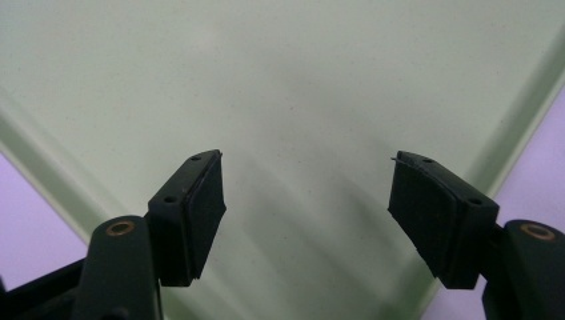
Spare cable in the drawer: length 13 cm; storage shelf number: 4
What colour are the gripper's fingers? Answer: Black
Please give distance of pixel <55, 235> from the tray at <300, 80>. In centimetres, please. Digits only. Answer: 13.6
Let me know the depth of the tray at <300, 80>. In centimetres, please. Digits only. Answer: 14.3
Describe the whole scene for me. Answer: Two black gripper fingers, held apart, reach in from the lower corners over a pale, greyish tray with raised edges. The tray looks empty apart from some tiny dark specks and soft shadows. A light purple surface shows beyond its edges on the left and right.
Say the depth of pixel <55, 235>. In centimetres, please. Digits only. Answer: 13.3
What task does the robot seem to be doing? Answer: The open gripper is held over an empty tray, but no particular task is clear from this photo.
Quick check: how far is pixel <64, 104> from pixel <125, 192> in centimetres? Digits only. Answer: 6.2
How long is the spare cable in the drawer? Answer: 13 cm
